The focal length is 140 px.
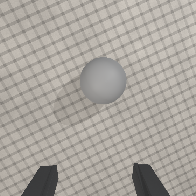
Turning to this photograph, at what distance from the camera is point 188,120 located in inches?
8.50

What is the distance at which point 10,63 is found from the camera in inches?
7.20

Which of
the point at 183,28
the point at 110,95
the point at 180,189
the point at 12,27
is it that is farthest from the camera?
the point at 180,189

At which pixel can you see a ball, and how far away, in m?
(103, 80), 0.140 m

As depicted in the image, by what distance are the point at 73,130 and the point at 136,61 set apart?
0.135 m

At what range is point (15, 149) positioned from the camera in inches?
7.74

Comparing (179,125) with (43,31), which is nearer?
(43,31)

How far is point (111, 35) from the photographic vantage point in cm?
19.1

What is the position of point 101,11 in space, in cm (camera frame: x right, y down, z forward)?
(0.4, -11.8, 18.6)

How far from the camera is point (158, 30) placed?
0.196m

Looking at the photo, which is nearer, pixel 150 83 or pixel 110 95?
pixel 110 95

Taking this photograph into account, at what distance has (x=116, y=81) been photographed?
5.65 inches

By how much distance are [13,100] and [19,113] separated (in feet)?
0.068

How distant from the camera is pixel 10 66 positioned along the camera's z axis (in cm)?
18.3

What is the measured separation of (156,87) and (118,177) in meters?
0.152

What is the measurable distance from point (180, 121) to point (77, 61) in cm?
18.2

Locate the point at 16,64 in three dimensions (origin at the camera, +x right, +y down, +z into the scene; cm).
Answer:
(-11.0, -4.5, 18.4)

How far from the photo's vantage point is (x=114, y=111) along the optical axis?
0.203 meters
